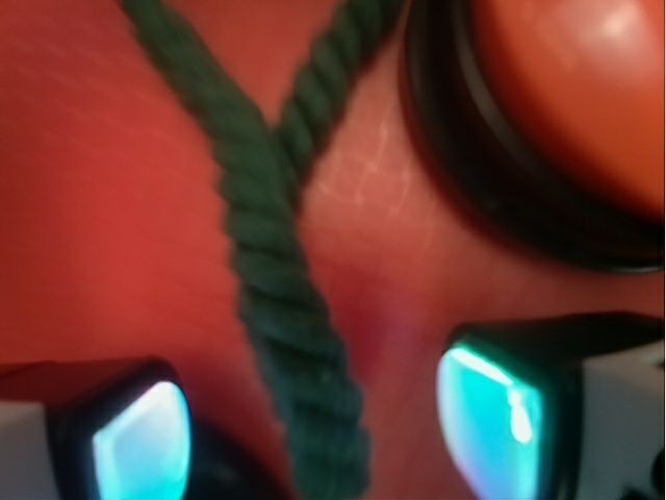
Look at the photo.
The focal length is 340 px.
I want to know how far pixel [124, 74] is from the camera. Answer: I'd say 8.5 centimeters.
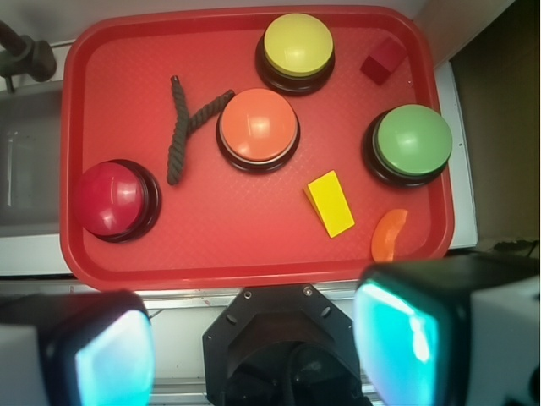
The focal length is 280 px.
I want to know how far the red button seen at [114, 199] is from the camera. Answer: I'd say 25.2 centimeters.
